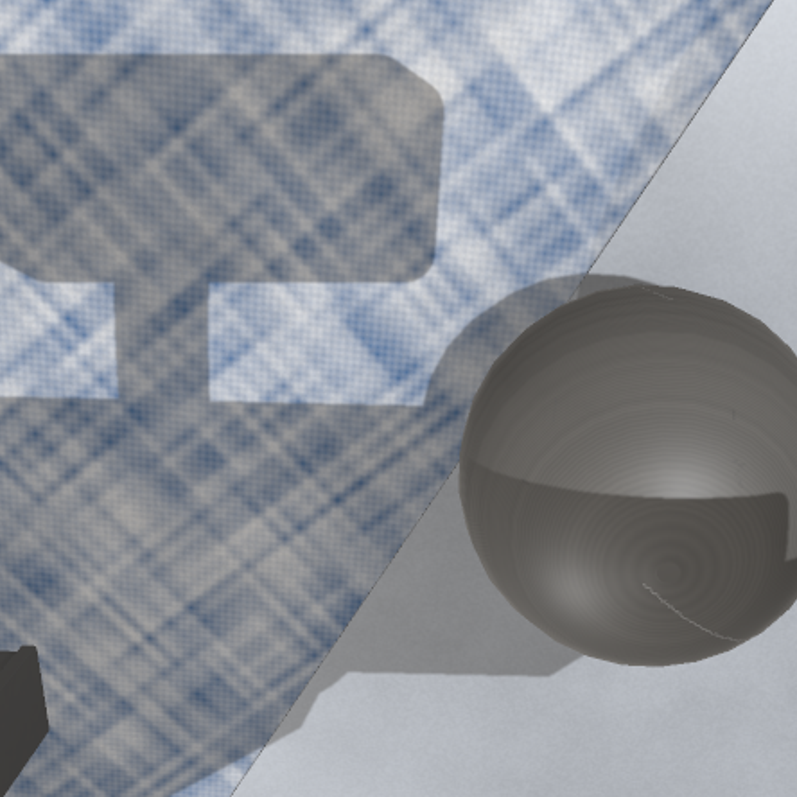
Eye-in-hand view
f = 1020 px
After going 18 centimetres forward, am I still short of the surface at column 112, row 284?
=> no
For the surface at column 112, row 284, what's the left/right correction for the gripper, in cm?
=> Roughly 8 centimetres left.
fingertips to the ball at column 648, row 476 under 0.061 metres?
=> yes
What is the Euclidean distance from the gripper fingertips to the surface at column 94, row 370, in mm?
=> 131 millimetres from the fingertips.
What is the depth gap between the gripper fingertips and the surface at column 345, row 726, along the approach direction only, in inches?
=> Approximately 4 inches.
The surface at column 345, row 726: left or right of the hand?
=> I'd say left.
